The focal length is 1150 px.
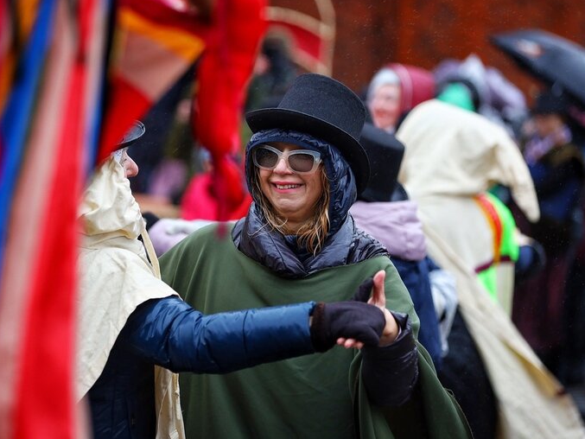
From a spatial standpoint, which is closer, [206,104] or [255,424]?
[206,104]

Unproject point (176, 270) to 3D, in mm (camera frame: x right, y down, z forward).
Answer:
(-403, 176, 4008)

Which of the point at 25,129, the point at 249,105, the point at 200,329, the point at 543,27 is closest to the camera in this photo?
the point at 25,129

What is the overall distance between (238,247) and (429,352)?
4.11ft

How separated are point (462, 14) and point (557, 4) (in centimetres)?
147

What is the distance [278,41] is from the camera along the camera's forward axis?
39.3ft

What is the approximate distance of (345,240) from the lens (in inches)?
150

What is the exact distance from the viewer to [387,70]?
8616mm

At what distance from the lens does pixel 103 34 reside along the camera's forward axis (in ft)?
6.55

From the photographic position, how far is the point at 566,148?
921 cm

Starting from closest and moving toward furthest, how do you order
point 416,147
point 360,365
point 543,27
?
point 360,365
point 416,147
point 543,27

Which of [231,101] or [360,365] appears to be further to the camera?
[360,365]

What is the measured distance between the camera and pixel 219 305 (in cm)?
383

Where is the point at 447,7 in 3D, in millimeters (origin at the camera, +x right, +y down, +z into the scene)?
(1866, -2559, 13940)

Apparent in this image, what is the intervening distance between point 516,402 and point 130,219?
3200 millimetres

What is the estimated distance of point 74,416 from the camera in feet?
5.85

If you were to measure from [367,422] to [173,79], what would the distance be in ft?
5.65

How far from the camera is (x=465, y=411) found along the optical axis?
5.50 metres

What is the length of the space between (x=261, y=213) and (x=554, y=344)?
238 inches

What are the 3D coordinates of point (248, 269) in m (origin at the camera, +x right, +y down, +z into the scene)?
(-0.15, 0.16, 3.83)

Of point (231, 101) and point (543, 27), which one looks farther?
point (543, 27)

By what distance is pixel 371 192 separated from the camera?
509 centimetres

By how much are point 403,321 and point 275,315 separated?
581 mm
